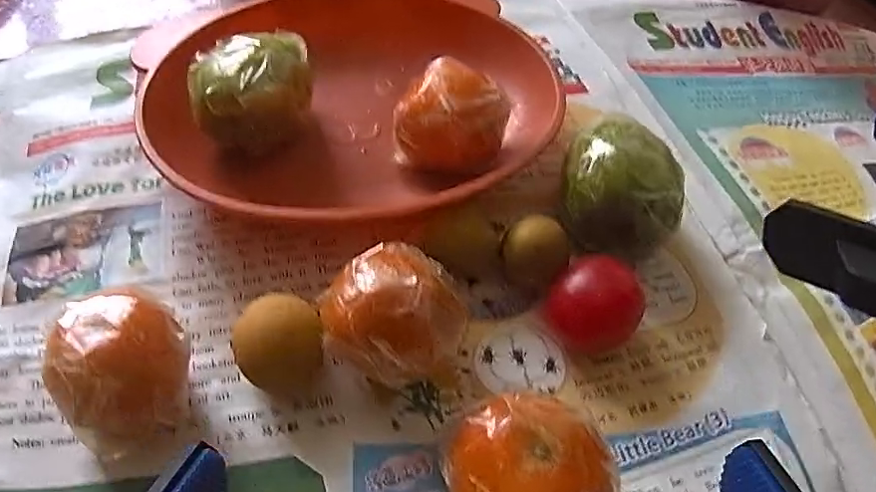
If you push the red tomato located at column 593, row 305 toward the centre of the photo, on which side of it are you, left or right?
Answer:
right
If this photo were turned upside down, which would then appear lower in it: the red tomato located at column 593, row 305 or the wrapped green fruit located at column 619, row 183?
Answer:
the wrapped green fruit
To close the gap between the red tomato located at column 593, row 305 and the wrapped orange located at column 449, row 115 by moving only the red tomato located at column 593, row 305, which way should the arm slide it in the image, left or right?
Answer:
left
